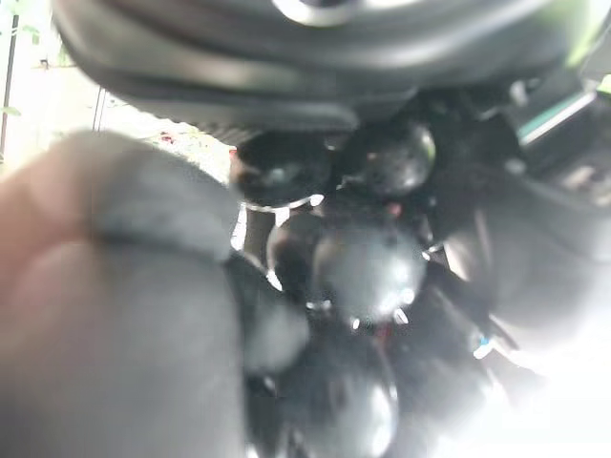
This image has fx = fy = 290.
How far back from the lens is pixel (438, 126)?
about 76 millimetres
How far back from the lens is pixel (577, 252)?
about 62 millimetres
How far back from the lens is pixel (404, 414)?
about 81 millimetres
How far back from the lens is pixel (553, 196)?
about 63 millimetres
